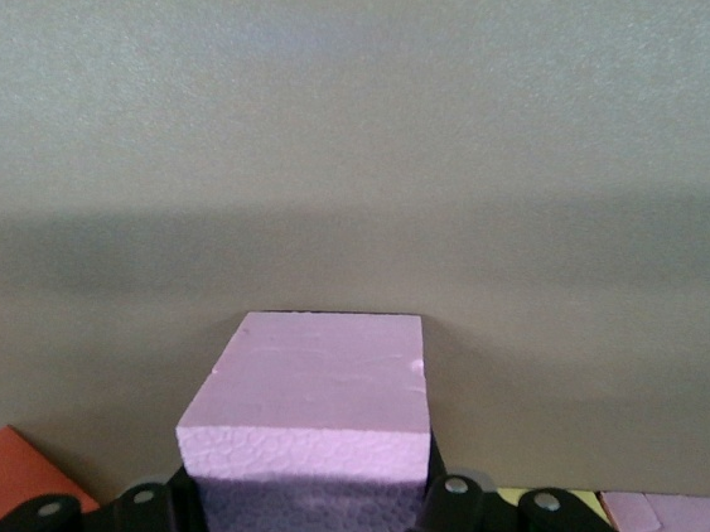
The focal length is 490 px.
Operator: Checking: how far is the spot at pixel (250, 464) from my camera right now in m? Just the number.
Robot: 0.11
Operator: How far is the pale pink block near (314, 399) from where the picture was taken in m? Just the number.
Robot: 0.12
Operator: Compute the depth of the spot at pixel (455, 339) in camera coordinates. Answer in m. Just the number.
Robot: 0.17
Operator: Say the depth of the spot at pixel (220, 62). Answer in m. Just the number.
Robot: 0.16
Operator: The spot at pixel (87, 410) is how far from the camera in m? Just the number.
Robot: 0.20
